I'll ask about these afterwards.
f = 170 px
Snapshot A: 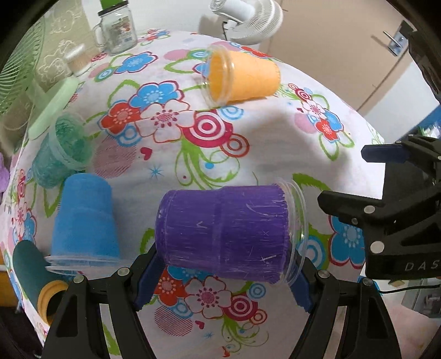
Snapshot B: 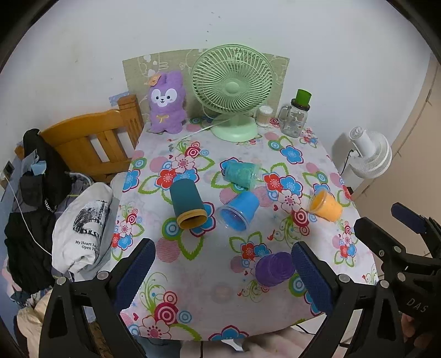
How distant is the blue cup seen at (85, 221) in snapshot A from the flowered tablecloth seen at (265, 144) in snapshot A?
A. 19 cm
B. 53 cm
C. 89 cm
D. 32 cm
A.
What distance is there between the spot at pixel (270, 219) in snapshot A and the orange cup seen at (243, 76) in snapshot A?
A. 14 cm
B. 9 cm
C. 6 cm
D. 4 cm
A.
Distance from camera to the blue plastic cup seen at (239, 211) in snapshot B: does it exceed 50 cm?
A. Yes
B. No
B.
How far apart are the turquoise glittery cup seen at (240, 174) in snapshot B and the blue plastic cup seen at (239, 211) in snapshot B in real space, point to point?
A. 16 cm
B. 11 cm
B.
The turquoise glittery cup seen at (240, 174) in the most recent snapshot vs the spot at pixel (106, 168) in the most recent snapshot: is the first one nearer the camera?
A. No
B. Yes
B.
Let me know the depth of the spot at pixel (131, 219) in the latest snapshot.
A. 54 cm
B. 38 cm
B.
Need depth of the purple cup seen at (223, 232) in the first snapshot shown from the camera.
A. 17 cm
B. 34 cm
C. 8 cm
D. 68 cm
C.
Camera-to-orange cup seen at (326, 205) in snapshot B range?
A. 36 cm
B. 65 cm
A.
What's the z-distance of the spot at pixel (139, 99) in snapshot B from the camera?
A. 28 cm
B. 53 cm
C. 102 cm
B.
